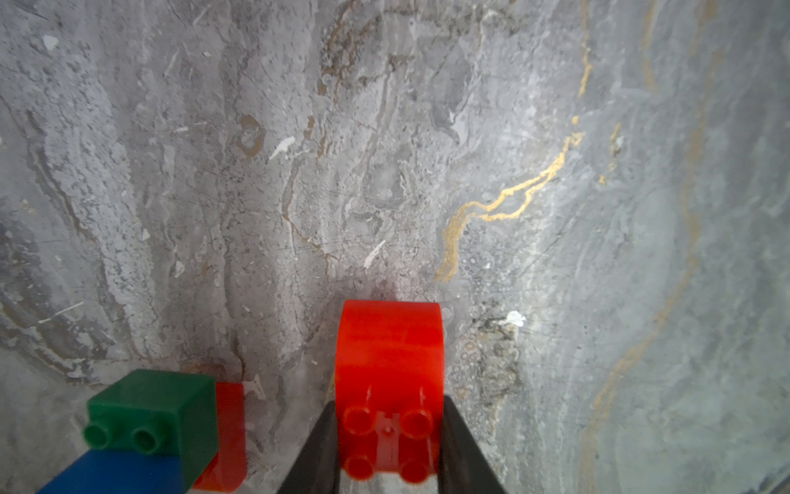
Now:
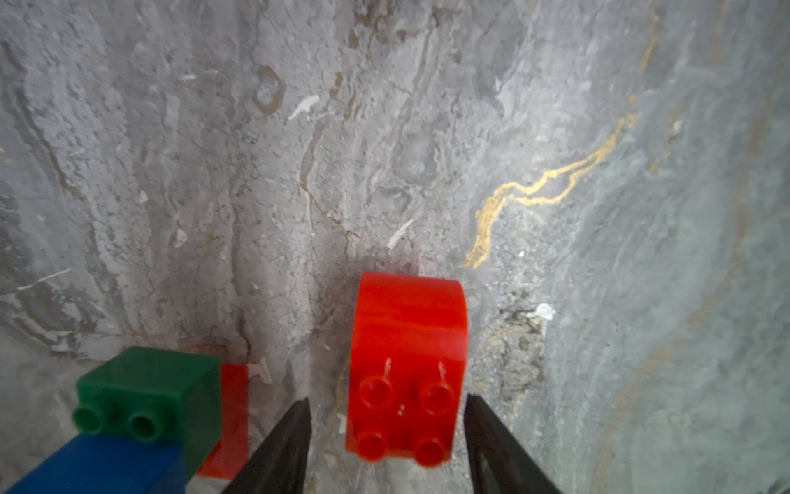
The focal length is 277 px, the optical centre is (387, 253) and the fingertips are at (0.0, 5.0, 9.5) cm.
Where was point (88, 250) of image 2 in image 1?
[99, 284]
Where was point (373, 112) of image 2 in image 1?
[343, 148]
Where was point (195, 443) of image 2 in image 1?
[192, 455]
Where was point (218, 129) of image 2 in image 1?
[208, 171]
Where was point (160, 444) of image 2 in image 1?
[159, 456]
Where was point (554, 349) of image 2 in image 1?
[527, 354]
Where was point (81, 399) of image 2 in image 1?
[91, 418]
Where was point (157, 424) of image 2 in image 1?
[156, 438]
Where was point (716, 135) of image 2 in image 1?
[657, 147]
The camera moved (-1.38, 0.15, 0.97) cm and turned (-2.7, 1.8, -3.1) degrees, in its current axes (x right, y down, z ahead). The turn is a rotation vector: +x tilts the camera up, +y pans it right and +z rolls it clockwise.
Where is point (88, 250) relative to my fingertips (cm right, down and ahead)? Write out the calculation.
Match in image 1: (99, 284)
Lens distortion: small
Corrected for the turn = (99, 284) rotated by (2.7, -1.8, 3.1) degrees = (80, 255)
Shift in x = 80 − 88 = -8 px, too small to triangulate
Depth ≈ 11.1 cm
Right of the camera = (x − centre x) × depth / focal length = (88 − 387) × 11.1 / 277 = -12.0 cm
Down from the camera = (y − centre y) × depth / focal length = (250 − 253) × 11.1 / 277 = -0.1 cm
From the fingertips = (right, down, depth) − fingertips = (-12.0, -0.1, 11.1) − (0.0, 5.0, 9.5) = (-12.0, -5.1, 1.6) cm
If I closed now, would that point be between the fingertips? no
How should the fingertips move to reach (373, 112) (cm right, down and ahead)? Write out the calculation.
Match in image 1: (343, 148)
Lens distortion: small
Corrected for the turn = (343, 148) rotated by (2.7, -1.8, 3.1) degrees = (339, 130)
Shift in x = 339 − 373 = -34 px
Pixels from centre = 339 − 387 = -48 px
Depth = (focal length × move right − pixels from centre × move ahead) / shift = (277 × (-1.38) − (-48) × 0.97) / (-34) = (-382.26 − (-46.56)) / (-34) = -335.7 / (-34) = 9.9 cm
Right of the camera ≈ -0.5 cm
Down from the camera ≈ -4.7 cm
From the fingertips = (right, down, depth) − fingertips = (-0.5, -4.7, 9.9) − (0.0, 5.0, 9.5) = (-0.5, -9.7, 0.4) cm
If I closed now, would that point be between the fingertips? no
